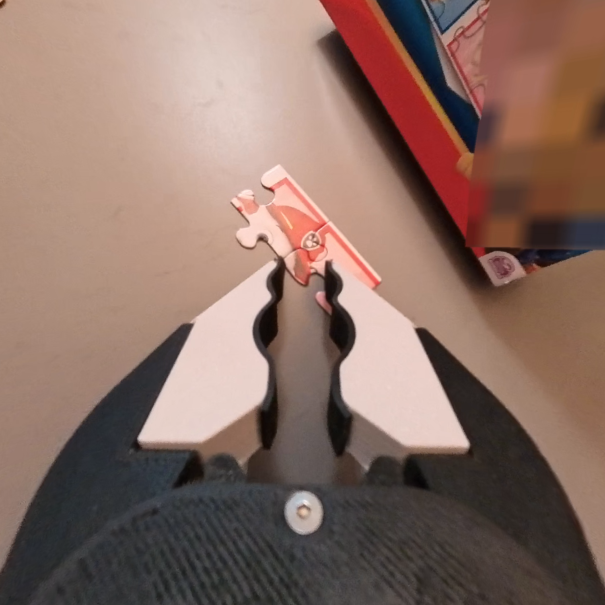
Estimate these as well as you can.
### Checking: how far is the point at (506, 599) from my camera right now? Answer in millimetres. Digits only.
43

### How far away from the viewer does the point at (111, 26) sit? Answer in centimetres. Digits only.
16.3

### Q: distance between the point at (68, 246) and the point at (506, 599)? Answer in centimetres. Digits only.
17.7

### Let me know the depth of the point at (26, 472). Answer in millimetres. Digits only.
128

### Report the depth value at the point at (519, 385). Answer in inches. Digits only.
6.5

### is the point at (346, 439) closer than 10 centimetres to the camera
yep

